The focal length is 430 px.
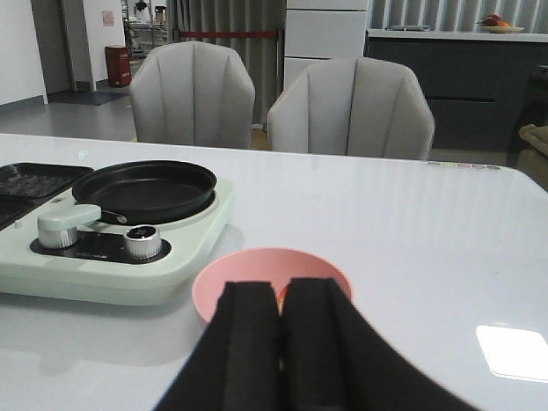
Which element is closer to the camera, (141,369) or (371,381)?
(371,381)

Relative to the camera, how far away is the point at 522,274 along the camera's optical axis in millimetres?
504

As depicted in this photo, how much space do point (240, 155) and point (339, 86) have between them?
1.888 feet

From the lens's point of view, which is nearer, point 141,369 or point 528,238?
point 141,369

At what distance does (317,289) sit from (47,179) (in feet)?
1.897

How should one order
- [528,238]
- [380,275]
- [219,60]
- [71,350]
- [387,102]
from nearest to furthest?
1. [71,350]
2. [380,275]
3. [528,238]
4. [387,102]
5. [219,60]

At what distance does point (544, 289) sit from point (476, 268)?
0.228 ft

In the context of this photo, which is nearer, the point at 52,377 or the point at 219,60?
the point at 52,377

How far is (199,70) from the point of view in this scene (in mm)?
1768

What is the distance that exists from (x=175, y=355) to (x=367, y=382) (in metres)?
0.328

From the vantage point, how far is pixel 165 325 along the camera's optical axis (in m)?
0.403

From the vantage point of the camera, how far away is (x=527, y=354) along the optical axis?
38.4 cm

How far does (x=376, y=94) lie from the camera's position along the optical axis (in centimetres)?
129.1

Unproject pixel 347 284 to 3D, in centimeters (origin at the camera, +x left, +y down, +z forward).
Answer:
(-6.3, 6.8, 37.5)

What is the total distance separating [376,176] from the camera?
2.615 feet

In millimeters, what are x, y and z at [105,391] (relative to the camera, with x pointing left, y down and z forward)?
(128, 141, 335)

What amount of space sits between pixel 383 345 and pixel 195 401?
3.6cm

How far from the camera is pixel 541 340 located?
0.402 meters

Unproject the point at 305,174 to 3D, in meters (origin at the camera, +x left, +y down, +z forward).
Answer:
(-0.058, -0.057, 0.796)

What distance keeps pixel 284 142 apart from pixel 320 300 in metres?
1.213

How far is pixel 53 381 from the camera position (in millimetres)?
342

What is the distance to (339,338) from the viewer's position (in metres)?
0.087

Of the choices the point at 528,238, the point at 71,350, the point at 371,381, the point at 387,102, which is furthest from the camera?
the point at 387,102
